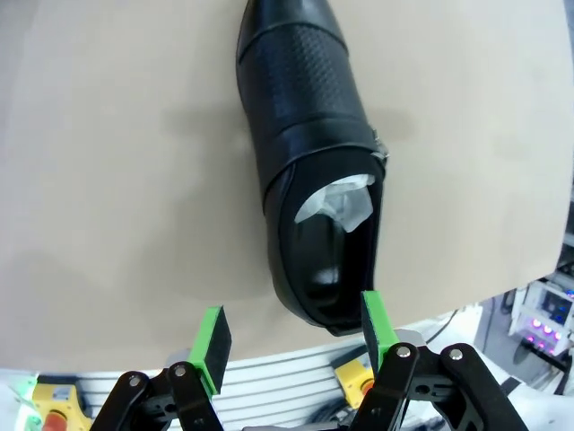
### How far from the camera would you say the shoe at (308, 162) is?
17.2 centimetres

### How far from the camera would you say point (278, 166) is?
18.0 centimetres

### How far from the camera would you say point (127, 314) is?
24.7 centimetres

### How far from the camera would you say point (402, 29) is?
25.8 centimetres

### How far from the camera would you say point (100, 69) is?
19.5 centimetres

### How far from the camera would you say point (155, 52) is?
20.6 centimetres

